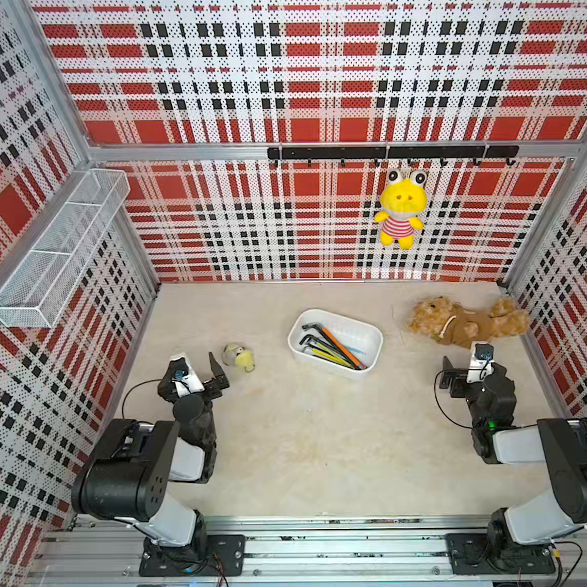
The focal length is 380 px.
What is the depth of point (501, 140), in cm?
91.6
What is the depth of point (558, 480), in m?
0.489
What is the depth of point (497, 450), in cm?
68.2
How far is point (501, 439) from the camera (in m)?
0.672
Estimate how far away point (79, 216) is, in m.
0.859
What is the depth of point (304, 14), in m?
0.725
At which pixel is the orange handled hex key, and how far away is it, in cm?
(326, 331), 109.1 cm
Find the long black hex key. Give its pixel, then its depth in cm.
(333, 350), 105.7 cm
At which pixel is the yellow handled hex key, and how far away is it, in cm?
(319, 352), 106.0 cm
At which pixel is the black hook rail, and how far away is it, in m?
(475, 153), 0.909 m
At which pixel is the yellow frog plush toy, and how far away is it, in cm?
(403, 195), 93.1 cm
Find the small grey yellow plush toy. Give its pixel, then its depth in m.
(233, 354), 1.006 m
